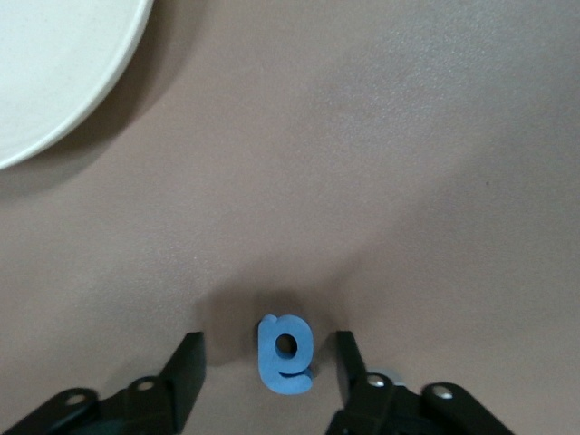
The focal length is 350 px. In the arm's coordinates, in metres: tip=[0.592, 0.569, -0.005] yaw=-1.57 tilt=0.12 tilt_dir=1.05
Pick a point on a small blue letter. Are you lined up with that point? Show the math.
Small blue letter: at (285, 373)
Where the gripper would land: (269, 346)
Error right in the picture: about 0.009 m
Error up in the picture: about -0.007 m
Picture right, in the arm's axes = (cos(yaw), sin(yaw)) = (cos(-1.57), sin(-1.57)) = (0.001, -1.000)
Picture up, in the arm's axes = (-sin(yaw), cos(yaw)) = (1.000, 0.001)
Move = error right * picture right + error up * picture up = 0.009 * (0.001, -1.000) + (-0.007) * (1.000, 0.001) = (-0.007, -0.009) m
New position = tip + move = (0.592, 0.569) + (-0.007, -0.009) = (0.585, 0.560) m
Length of the move = sqrt((-0.007)^2 + (-0.009)^2) = 0.011 m
Lined up (within 0.02 m)? 0.011 < 0.02, so yes
